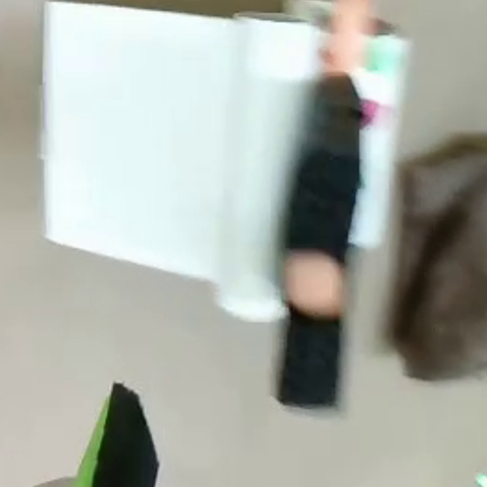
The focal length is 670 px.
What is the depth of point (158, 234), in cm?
25.8
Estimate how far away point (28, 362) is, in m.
0.288
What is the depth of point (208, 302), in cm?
34.5
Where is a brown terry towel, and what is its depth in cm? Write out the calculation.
Location: (480, 212)
Edges: (468, 374), (484, 138)
Size in the image = sqrt((484 - 468)^2 + (374 - 138)^2) = 237 px
Real size: about 16.7 cm
Depth = focal length * real size / size in the image = 670 * 16.7 / 237 = 47.2 cm
